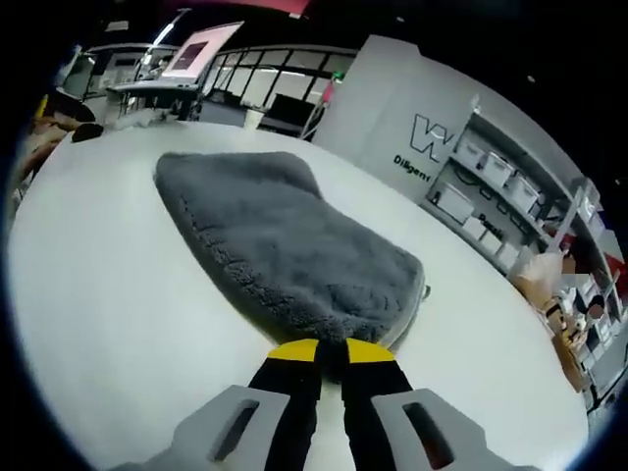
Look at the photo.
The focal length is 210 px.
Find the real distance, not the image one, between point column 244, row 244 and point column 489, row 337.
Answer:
I'd say 0.37 m.
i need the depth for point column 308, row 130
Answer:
Roughly 2.55 m.
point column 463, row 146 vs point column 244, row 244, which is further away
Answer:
Point column 463, row 146 is more distant.
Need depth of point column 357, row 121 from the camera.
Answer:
That's 2.41 m.
